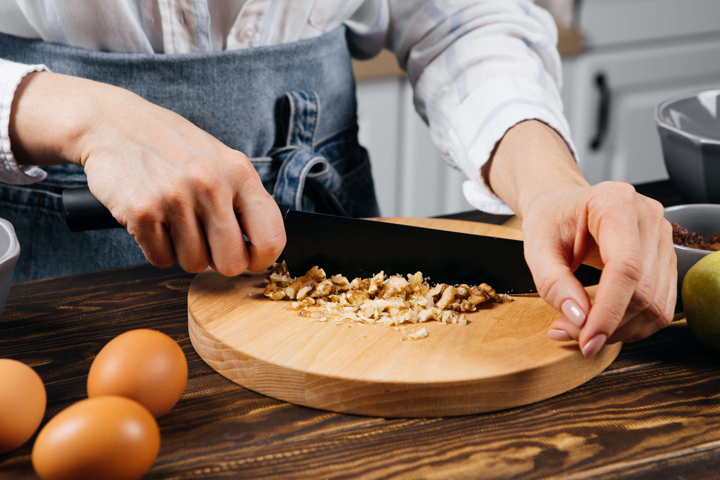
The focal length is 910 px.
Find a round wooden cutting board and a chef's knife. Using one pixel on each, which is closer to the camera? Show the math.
Round wooden cutting board: pixel (386, 351), depth: about 54.9 cm
Chef's knife: pixel (372, 248), depth: about 64.9 cm
Comparison: 54.9 < 64.9
Closer to the camera: round wooden cutting board
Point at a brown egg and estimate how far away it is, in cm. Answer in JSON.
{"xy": [140, 370], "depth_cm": 47.8}
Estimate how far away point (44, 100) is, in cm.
59.9
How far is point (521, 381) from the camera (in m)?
0.519
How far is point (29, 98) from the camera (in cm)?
60.2
